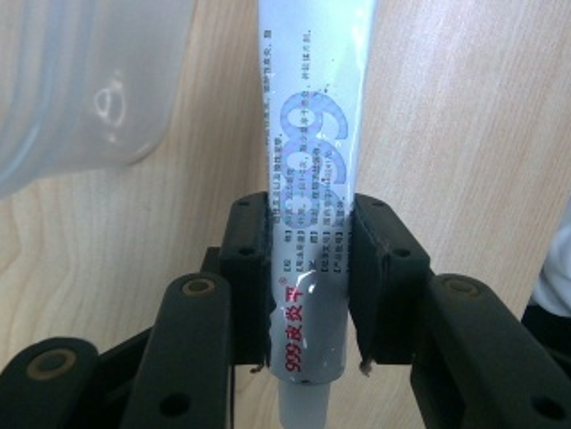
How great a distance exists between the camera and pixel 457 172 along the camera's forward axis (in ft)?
0.583

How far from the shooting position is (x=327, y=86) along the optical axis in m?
0.084

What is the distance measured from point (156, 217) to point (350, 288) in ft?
0.377

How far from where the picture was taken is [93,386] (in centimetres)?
5.7

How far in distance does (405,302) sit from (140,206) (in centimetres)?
13.9

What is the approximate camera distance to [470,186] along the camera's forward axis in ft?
0.587

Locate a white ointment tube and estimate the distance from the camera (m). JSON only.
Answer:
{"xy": [309, 152], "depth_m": 0.089}

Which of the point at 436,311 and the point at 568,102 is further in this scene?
the point at 568,102

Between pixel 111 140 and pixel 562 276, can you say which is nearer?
pixel 111 140

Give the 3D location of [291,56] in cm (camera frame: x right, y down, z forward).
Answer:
(0.1, -3.3, 8.2)

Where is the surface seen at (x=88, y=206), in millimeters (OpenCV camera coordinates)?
(-94, -4, 180)

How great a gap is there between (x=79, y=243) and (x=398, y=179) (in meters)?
0.154

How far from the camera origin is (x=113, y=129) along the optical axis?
6.83 inches

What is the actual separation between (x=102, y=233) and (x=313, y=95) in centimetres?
14.0

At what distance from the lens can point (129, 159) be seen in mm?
176

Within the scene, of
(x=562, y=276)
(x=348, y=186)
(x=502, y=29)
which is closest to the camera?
(x=348, y=186)

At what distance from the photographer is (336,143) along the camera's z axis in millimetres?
88

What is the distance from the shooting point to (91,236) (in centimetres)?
18.3
